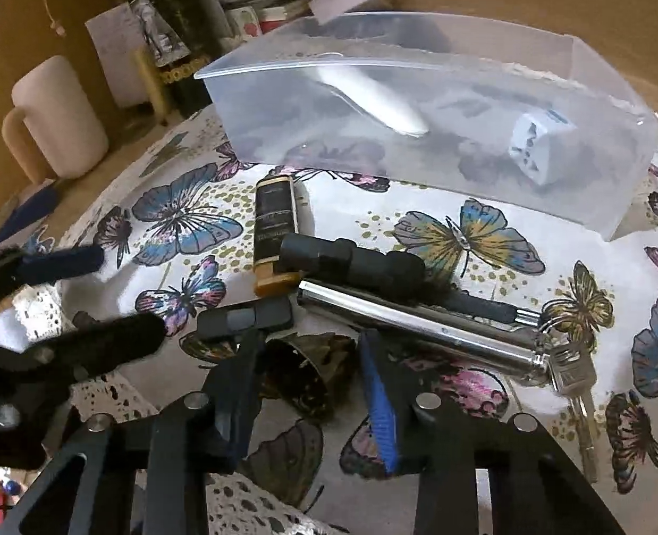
What is the distance between the camera and the point at 332,232?
[a] 16 cm [b] 34 cm [c] 11 cm [d] 24 cm
-> [a] 16 cm
How far does the point at 183,331 lie from the point of view of this shot?
[a] 24 cm [b] 14 cm
-> [b] 14 cm
How far from the point at 507,303 is the point at 183,331?
[a] 14 cm [b] 7 cm [c] 2 cm [d] 4 cm
-> [a] 14 cm
Say the depth of the point at 163,286.
[a] 9 cm [b] 16 cm
-> [b] 16 cm
Now find how far the point at 332,232 is from the point at 163,286.
[a] 6 cm [b] 16 cm [c] 10 cm [d] 27 cm
-> [c] 10 cm
Compare the depth of the point at 370,373 and the point at 43,186; which is closer to the camera?
[a] the point at 43,186 [b] the point at 370,373
-> [b] the point at 370,373
